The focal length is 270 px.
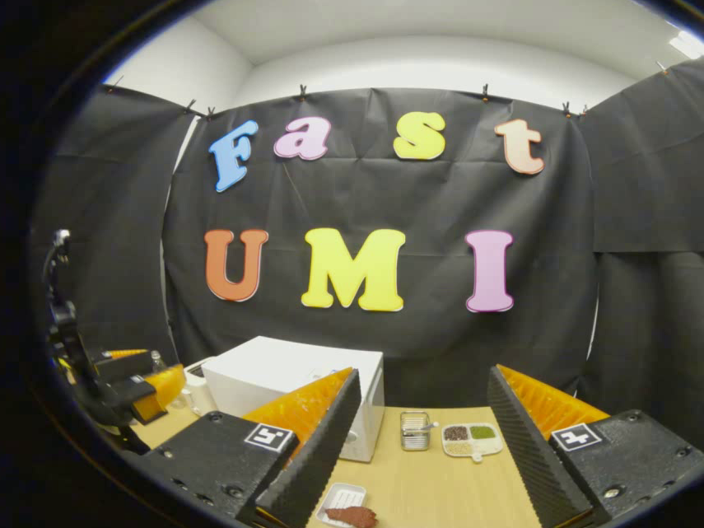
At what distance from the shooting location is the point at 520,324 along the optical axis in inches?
30.35

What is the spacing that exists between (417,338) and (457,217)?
0.514 m

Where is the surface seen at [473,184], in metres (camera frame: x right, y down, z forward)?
(0.425, -0.332, 0.840)

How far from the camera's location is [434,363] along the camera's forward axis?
0.855 m

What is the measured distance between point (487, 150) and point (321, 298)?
90.4 centimetres

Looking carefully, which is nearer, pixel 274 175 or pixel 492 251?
pixel 492 251

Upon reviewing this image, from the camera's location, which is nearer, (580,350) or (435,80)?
(580,350)

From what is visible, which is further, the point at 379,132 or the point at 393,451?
the point at 379,132

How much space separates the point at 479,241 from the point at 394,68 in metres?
1.059

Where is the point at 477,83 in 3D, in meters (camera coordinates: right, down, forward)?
(0.503, -0.977, 0.857)

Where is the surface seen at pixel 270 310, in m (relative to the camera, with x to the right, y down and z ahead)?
(-0.331, 0.200, 1.002)

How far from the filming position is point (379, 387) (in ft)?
2.167

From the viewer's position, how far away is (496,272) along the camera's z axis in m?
0.799

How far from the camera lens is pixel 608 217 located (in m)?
0.593

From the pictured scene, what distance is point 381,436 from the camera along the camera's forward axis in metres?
0.594

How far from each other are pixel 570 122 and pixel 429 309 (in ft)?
3.788

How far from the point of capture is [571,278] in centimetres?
70.6

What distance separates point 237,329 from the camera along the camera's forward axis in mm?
1038

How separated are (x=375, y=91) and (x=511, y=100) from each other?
0.622 metres

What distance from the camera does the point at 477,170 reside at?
0.836 m

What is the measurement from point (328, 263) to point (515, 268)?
665 millimetres
